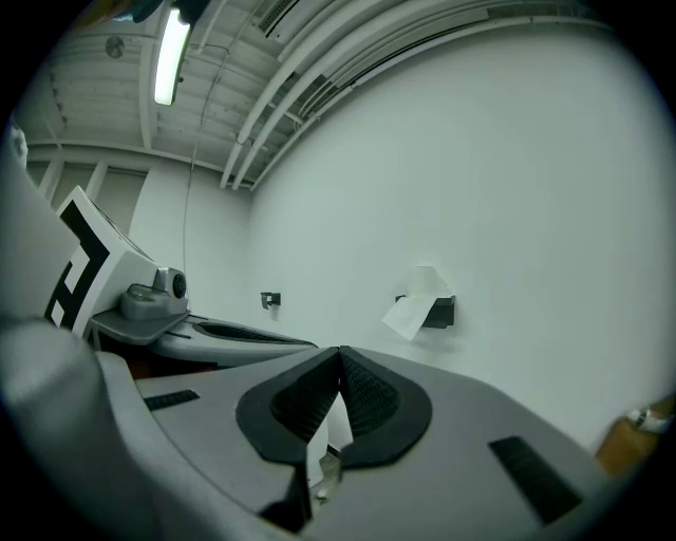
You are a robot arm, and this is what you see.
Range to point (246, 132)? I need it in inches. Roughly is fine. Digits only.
44

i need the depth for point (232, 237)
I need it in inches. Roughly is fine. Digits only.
77

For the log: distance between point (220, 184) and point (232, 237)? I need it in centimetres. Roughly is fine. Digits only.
81

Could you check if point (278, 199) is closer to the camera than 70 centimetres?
no

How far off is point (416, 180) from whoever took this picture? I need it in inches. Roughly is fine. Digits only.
21

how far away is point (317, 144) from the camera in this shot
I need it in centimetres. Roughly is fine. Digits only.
108

